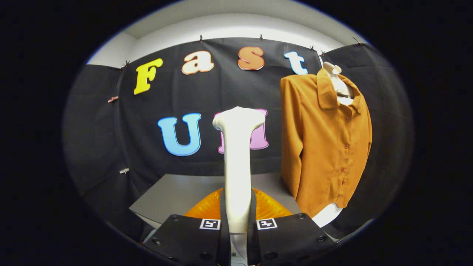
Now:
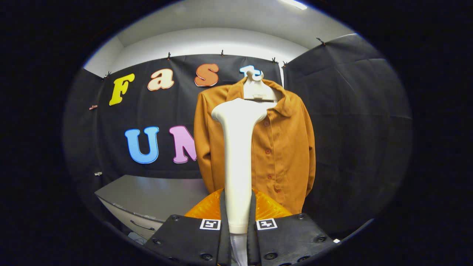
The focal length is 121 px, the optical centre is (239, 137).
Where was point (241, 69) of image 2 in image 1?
[285, 55]
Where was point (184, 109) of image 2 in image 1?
[229, 93]
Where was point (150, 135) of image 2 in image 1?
[190, 122]
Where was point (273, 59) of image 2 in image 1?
[311, 47]
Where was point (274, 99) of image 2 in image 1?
[348, 95]
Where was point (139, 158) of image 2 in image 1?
[177, 150]
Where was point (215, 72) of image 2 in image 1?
[260, 56]
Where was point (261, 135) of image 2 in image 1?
[344, 131]
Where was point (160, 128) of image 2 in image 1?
[202, 114]
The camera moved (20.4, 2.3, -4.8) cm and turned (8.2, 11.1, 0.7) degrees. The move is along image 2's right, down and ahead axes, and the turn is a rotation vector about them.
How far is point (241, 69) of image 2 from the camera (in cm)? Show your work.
Match in image 1: (285, 55)
Lens distortion: too large to triangulate
Estimated depth: about 95.4 cm
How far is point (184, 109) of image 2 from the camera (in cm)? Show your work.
Match in image 1: (229, 93)
Lens distortion: too large to triangulate
Estimated depth: about 81.8 cm
